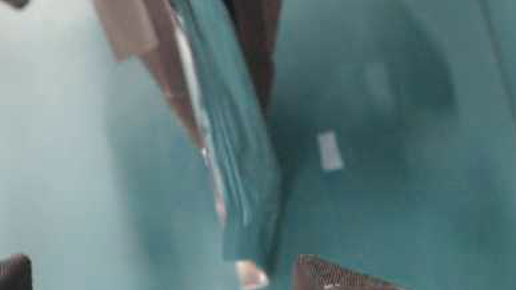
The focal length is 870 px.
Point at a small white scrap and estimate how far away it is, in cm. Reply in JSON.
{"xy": [330, 152], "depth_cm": 40.2}
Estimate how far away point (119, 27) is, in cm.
33.7
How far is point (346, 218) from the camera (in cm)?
39.4
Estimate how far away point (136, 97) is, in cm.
41.8
